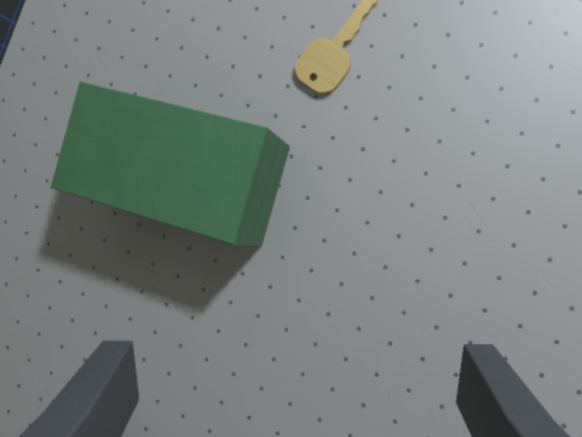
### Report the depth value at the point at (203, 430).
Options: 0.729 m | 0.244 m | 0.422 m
0.244 m

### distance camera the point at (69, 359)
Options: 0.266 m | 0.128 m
0.266 m

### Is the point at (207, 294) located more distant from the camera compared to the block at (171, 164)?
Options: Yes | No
Yes

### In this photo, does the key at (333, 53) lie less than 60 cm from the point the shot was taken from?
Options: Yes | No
Yes

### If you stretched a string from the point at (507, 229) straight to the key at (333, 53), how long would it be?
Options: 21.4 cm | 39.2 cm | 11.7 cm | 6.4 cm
11.7 cm

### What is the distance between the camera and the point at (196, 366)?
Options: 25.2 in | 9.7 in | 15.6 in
9.7 in

